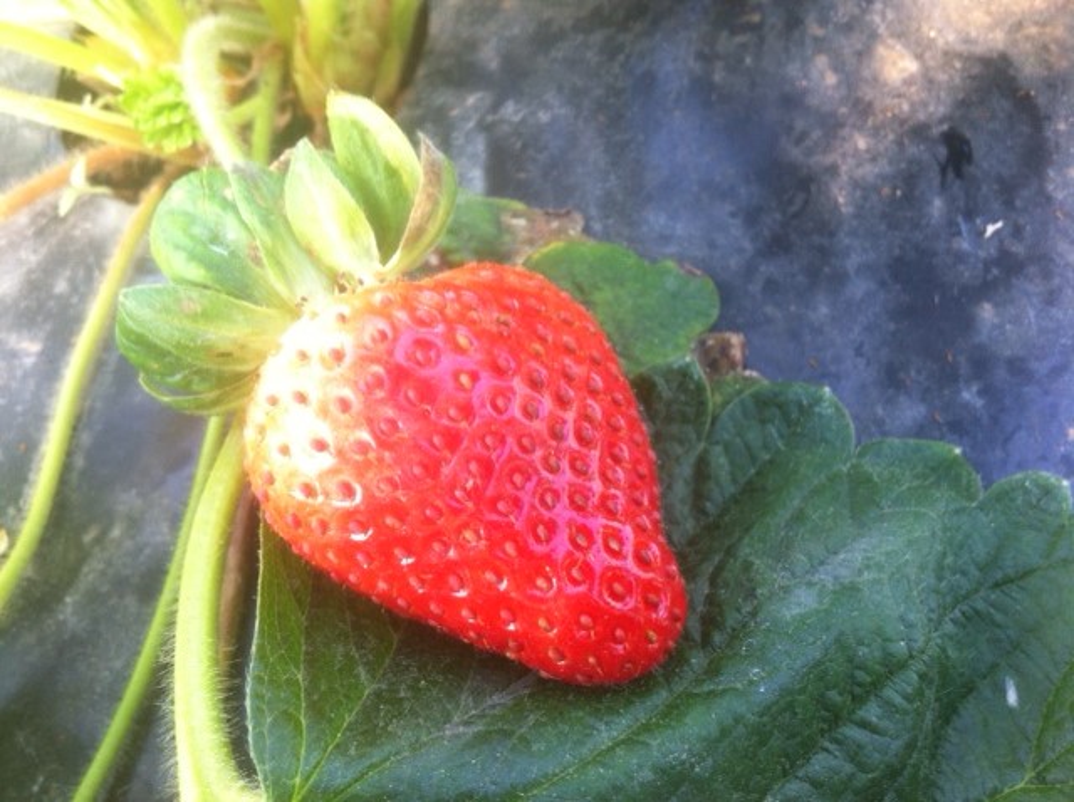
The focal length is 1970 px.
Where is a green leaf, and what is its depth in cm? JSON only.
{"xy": [633, 299], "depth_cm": 19.0}
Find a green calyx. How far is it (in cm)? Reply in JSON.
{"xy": [277, 252], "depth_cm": 16.4}
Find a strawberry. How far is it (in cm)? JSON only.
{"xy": [415, 405], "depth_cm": 15.9}
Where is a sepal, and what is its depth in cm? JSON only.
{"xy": [193, 341], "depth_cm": 16.4}
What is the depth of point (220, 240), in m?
0.171
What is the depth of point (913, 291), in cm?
19.1
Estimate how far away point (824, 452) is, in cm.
17.3
